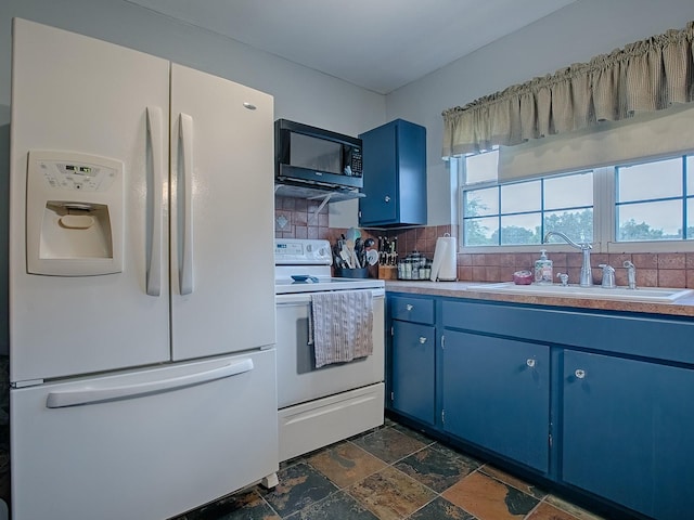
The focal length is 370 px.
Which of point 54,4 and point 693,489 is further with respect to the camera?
point 54,4

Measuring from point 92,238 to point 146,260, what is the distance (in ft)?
0.58

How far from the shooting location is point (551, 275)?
2113mm

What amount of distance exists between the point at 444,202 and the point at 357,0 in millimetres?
1383

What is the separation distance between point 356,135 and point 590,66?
1577 millimetres

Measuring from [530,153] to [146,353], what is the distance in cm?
222

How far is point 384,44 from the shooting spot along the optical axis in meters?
2.39

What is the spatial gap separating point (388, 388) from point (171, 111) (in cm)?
192

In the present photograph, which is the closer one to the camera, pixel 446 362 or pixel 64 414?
pixel 64 414

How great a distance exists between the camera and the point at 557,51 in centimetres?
210

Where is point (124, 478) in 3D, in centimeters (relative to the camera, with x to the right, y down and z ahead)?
(-77, 75, 129)

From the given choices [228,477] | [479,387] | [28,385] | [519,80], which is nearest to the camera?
[28,385]

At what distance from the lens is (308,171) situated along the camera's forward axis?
2150 mm

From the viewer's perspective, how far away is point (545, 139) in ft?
7.00

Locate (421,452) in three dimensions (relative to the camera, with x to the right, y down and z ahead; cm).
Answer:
(40, 104, 201)

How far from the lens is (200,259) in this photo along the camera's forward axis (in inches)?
57.2

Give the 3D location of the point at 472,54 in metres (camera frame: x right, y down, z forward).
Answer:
(0.84, -1.39, 2.52)

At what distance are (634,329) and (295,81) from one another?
2.41 m

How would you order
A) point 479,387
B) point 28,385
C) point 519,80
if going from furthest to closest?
point 519,80 > point 479,387 > point 28,385

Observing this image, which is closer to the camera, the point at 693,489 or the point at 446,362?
the point at 693,489

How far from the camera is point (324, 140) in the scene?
2.26 metres

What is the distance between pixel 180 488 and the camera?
55.2 inches

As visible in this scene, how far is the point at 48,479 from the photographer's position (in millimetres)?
1167
